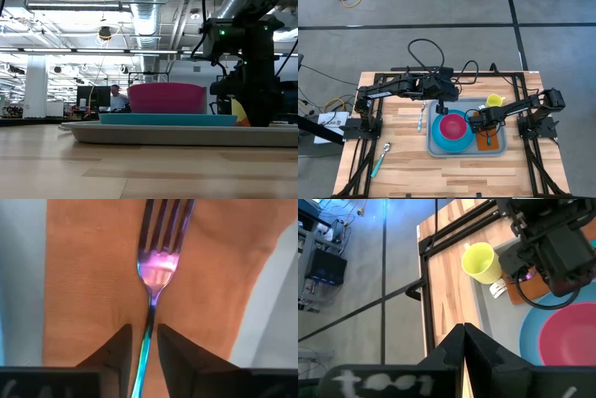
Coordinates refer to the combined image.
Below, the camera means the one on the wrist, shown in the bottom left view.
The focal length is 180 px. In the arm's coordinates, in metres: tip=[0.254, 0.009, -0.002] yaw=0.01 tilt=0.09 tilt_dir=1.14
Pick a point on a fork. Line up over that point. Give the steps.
Fork: pixel (155, 271)
Going straight down, the gripper lands at: (144, 330)
Error right in the picture: about 0.005 m
Error up in the picture: about 0.035 m
Picture right, in the arm's axes = (cos(yaw), sin(yaw)) = (cos(0.01), sin(0.01)) = (1.000, 0.010)
Picture up, in the arm's axes = (-sin(yaw), cos(yaw)) = (-0.010, 1.000)
Move = error right * picture right + error up * picture up = 0.005 * (1.000, 0.010) + 0.035 * (-0.010, 1.000) = (0.005, 0.035) m
Target = tip + move = (0.254, 0.009) + (0.005, 0.035) = (0.259, 0.044) m
Length of the move = sqrt(0.005^2 + 0.035^2) = 0.035 m
Lined up to begin with (within 0.02 m)? 0.035 >= 0.02, so no
